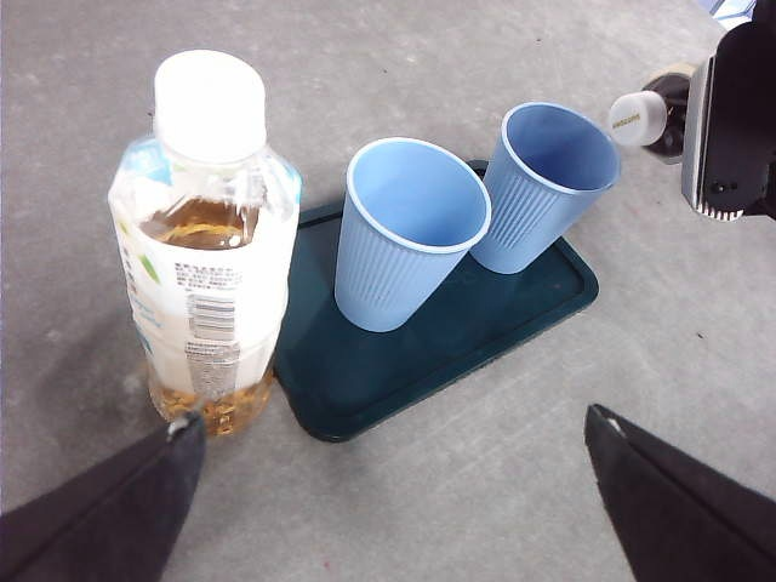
Aiming the tool tip at the white cap at pixel (x=209, y=91) without moving forward requires 5.4 centimetres left and 6.9 centimetres up.
The axial distance from the jaws to the black tray at pixel (x=346, y=376) is 20.2 centimetres.
